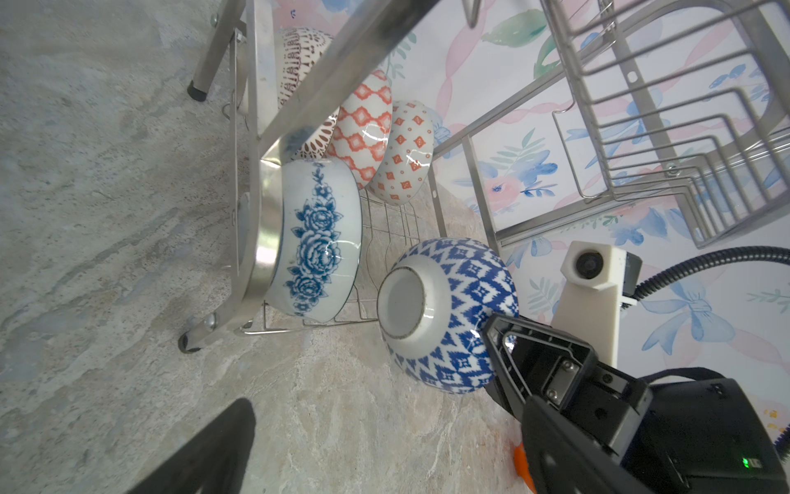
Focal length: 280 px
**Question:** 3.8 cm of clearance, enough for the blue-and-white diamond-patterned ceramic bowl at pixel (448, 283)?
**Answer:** nope

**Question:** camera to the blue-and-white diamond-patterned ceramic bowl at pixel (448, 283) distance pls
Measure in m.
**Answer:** ~0.181 m

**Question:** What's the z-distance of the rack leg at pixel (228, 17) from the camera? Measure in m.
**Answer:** ~0.220 m

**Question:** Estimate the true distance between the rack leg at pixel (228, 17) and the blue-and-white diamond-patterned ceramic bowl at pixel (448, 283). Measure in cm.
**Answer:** ~25.8 cm

